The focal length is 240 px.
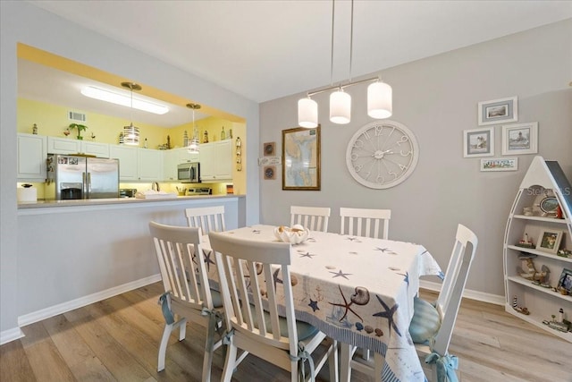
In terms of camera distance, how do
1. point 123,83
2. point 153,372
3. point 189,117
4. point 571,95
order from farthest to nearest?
point 189,117, point 123,83, point 571,95, point 153,372

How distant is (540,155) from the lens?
7.04 ft

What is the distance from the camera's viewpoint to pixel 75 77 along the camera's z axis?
3.05 metres

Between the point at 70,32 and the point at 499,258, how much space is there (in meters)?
4.40

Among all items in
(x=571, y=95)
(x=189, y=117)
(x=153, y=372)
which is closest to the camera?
(x=153, y=372)

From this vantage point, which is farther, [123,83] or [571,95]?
[123,83]

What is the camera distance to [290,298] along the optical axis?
102 centimetres

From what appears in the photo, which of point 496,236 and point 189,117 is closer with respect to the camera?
point 496,236

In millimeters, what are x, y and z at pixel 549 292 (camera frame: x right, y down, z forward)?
(2076, 797, 1920)

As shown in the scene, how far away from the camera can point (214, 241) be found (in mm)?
1122

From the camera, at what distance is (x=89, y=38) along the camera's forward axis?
7.13ft

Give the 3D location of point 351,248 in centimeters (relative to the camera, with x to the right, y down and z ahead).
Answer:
(45, 40, 168)

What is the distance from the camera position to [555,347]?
1.72 metres

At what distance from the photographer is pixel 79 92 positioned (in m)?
3.59

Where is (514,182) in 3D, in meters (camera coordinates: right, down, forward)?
(2.12, -0.07, 2.26)

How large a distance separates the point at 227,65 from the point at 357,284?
2.76 metres

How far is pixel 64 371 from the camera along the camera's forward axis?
1.53 metres

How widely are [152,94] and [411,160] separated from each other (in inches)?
121

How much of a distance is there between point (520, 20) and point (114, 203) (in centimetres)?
415

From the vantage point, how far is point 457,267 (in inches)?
52.0

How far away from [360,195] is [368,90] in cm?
185

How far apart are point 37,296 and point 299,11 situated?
3269 millimetres
